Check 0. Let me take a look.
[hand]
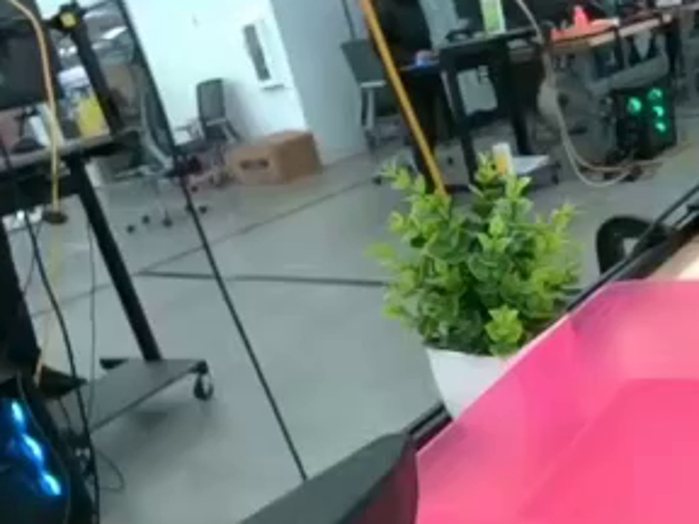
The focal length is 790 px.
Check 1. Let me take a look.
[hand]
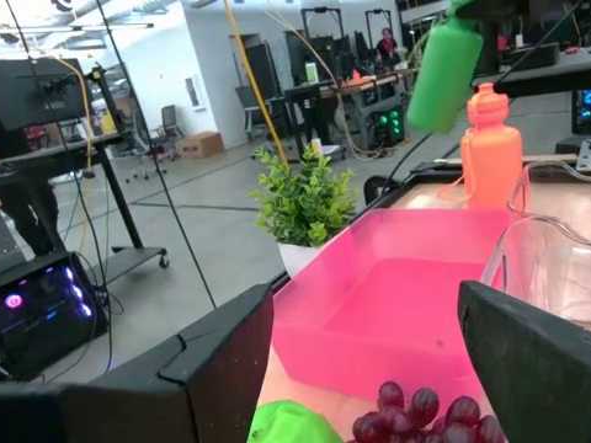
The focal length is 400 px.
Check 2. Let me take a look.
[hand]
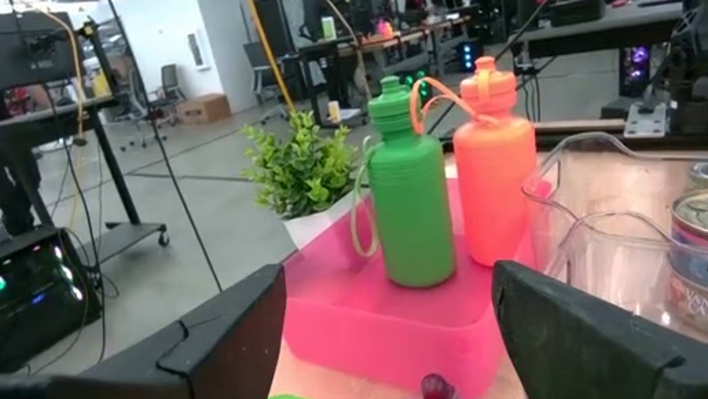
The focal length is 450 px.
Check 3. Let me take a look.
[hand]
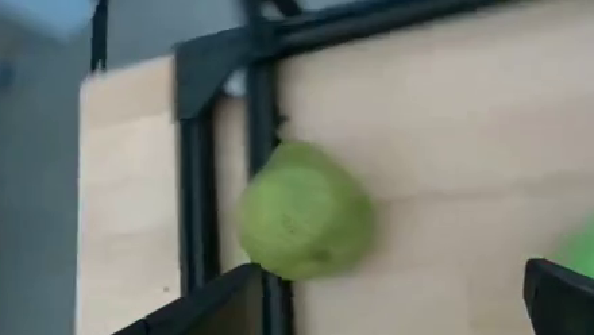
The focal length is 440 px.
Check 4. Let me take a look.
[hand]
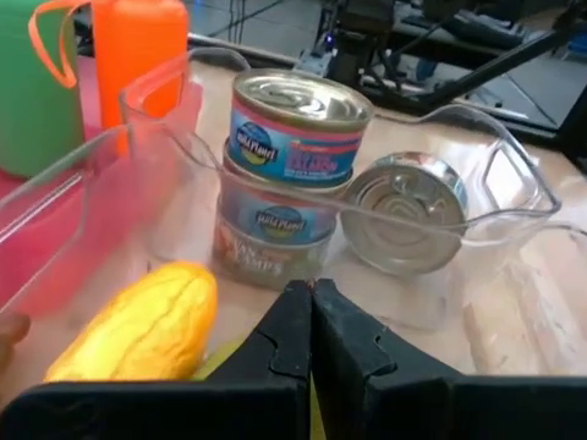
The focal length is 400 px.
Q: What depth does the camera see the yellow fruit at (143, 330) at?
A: 0.16 meters
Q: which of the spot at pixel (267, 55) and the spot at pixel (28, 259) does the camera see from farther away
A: The spot at pixel (267, 55)
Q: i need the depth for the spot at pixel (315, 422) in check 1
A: 0.24 meters
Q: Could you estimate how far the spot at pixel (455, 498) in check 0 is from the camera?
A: 0.37 meters
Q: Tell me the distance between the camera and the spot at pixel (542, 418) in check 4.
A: 0.04 meters
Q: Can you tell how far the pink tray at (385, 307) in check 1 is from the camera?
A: 0.42 meters
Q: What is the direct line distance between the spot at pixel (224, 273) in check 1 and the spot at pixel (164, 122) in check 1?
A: 4.04 meters
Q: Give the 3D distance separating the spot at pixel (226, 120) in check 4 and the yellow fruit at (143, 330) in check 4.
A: 0.36 meters
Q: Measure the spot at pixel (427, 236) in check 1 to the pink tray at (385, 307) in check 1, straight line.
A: 0.11 meters
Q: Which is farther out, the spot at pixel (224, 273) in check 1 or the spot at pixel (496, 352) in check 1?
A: The spot at pixel (224, 273) in check 1
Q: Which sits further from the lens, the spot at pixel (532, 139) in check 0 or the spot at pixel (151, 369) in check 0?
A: The spot at pixel (532, 139) in check 0
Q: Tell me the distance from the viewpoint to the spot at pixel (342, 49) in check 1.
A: 4.17 meters
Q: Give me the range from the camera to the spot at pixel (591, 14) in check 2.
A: 1.03 meters
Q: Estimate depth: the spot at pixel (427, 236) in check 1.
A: 0.48 meters
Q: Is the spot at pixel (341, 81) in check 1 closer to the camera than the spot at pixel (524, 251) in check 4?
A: No
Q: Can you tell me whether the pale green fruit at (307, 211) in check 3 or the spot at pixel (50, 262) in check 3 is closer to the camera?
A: The pale green fruit at (307, 211) in check 3
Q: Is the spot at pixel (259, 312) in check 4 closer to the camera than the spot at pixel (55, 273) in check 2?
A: Yes
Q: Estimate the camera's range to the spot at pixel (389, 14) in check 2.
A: 4.38 meters
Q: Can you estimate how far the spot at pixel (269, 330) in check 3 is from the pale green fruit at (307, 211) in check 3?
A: 0.10 meters
